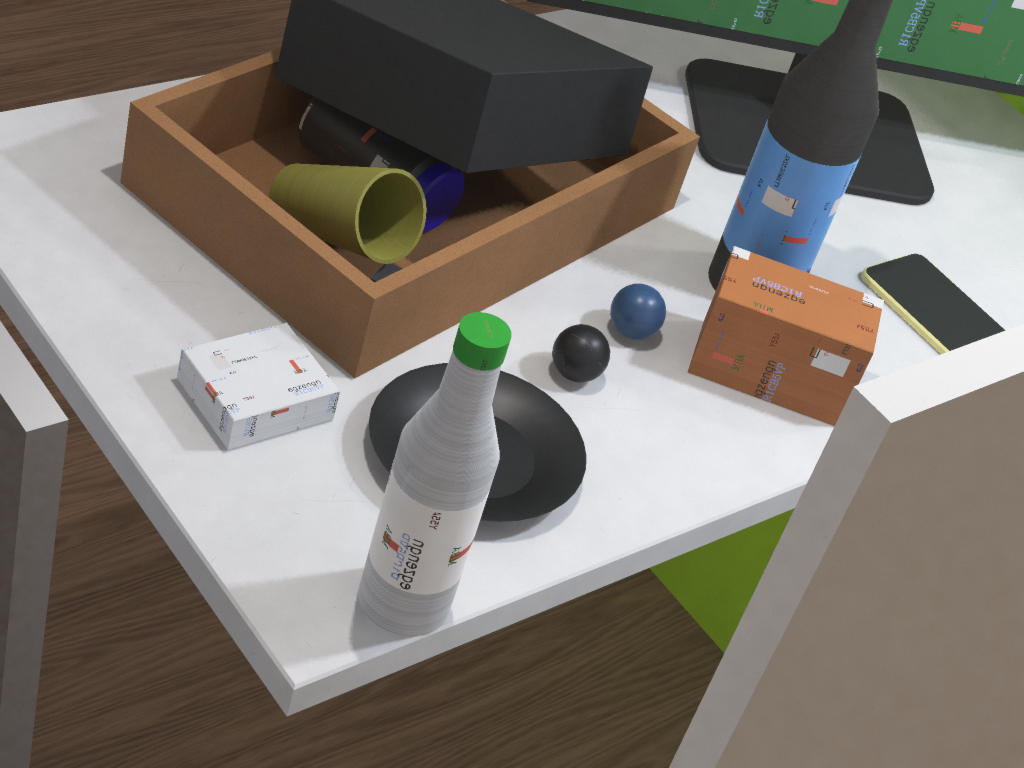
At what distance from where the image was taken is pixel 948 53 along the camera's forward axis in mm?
1673

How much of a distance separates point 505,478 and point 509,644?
1100mm

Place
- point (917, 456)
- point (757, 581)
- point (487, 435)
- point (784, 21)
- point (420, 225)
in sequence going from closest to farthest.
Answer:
point (917, 456) < point (487, 435) < point (420, 225) < point (784, 21) < point (757, 581)

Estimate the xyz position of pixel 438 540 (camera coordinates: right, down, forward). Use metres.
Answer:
(-0.044, 0.093, 1.125)

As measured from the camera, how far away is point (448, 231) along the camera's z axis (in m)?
1.493

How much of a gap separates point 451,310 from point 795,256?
0.923ft

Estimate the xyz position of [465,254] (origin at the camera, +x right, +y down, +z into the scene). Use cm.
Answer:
(-3.3, -9.3, 135.9)

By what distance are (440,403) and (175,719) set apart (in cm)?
120.0

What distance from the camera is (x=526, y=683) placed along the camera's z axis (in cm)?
233.0

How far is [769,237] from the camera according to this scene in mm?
1466

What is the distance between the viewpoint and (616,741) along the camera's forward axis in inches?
90.42

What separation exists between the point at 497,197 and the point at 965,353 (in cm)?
86.3

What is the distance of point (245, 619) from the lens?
1.164 metres

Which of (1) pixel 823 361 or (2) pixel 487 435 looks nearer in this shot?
(2) pixel 487 435

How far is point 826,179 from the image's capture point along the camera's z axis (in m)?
1.427

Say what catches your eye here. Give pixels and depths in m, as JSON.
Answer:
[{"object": "bottle", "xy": [437, 488], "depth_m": 1.096}, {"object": "ball", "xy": [638, 311], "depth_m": 1.423}]

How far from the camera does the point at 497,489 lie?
1.292 m

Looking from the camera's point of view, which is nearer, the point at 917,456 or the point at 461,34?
the point at 917,456
